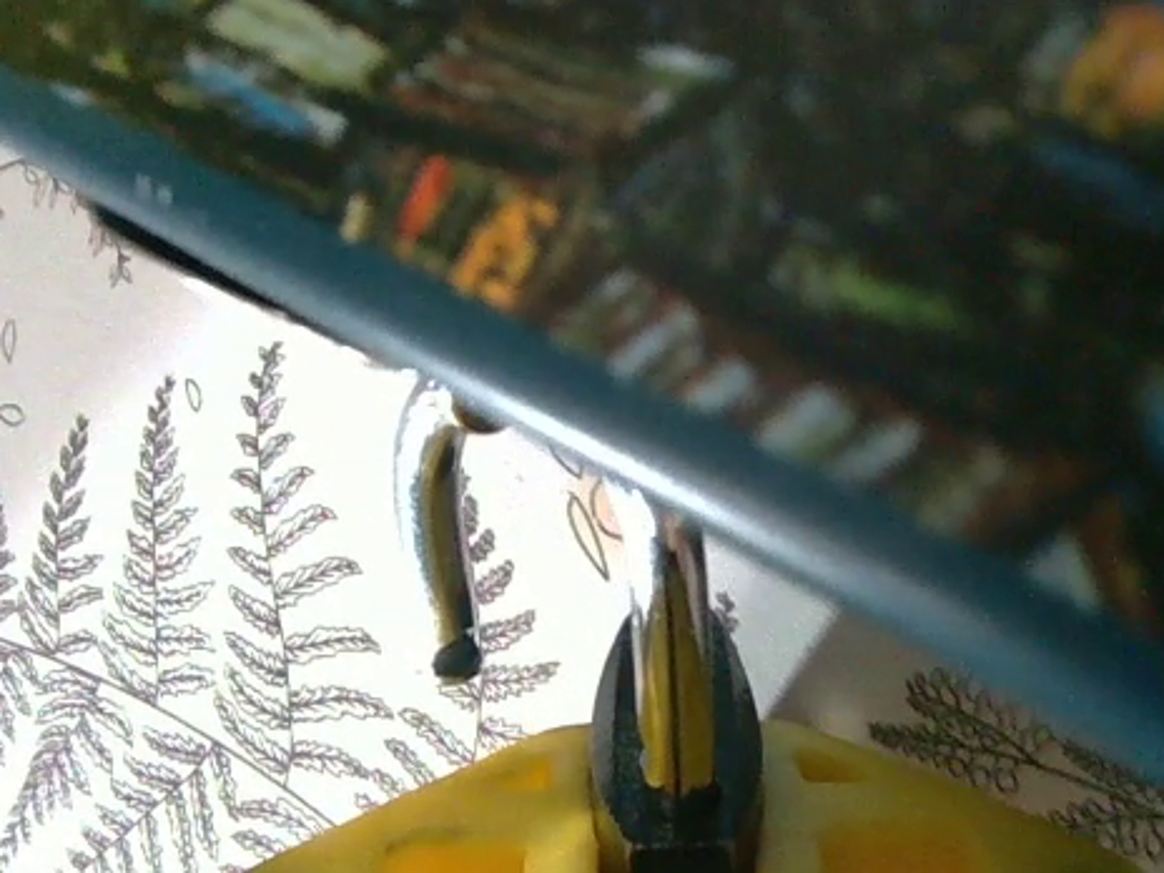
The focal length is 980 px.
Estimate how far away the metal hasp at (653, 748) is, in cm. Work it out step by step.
Physical size: about 1.3 cm
Edge pixels: (593, 748), (761, 748)
Apparent size = 761 - 593 = 168 px
Distance = focal length * physical size / apparent size = 980 * 1.3 / 168 = 7.6 cm
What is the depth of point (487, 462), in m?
0.116
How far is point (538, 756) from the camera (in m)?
0.083
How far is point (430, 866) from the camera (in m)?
0.071
